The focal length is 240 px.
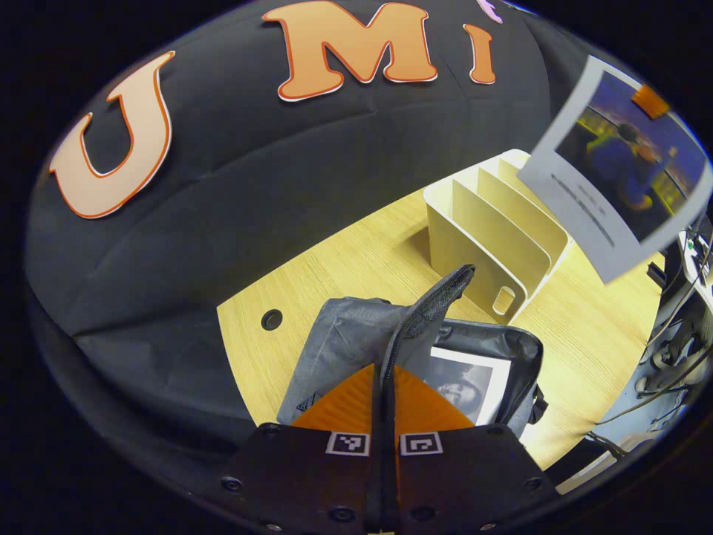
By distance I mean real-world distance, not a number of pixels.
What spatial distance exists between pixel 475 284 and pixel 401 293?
0.507 feet

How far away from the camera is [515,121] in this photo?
1.882ft

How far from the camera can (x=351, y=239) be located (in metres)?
0.613

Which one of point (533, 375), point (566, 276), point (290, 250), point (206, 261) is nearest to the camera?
point (533, 375)

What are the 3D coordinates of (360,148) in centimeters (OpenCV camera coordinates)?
(0.4, -29.4, 46.0)

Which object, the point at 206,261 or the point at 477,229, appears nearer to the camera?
the point at 477,229

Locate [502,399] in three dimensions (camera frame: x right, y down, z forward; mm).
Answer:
(212, 224, 252)

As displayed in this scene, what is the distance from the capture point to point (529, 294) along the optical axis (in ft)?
1.186

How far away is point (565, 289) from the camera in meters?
0.348

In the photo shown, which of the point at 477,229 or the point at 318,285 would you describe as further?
the point at 318,285

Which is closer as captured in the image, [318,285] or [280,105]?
[280,105]

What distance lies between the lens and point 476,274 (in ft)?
1.156

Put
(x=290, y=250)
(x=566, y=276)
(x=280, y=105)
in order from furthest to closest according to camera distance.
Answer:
(x=290, y=250)
(x=566, y=276)
(x=280, y=105)

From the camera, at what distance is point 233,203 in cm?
41.5

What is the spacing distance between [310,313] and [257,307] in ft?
0.515

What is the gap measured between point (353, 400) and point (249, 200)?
1.498 feet

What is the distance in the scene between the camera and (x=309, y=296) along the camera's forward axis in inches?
20.80

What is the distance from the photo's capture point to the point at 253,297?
0.574 metres

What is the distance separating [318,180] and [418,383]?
0.481 m

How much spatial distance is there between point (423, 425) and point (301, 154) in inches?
19.06

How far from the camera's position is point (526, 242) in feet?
1.011

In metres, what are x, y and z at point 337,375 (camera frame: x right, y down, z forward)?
(-0.034, 0.197, 0.346)

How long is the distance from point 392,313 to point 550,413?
36.2 centimetres
